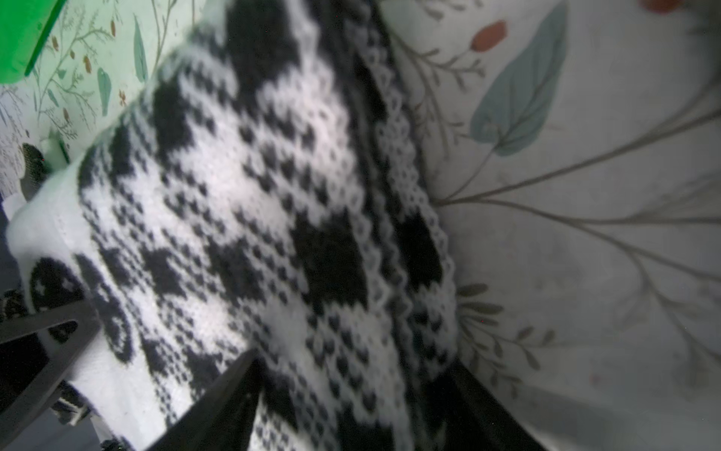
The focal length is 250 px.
How far must the end effector travel sideways and vertically to aim directly at the houndstooth scarf, in centimeters? Count right and up as positive. Answer: [-3.2, 5.6]
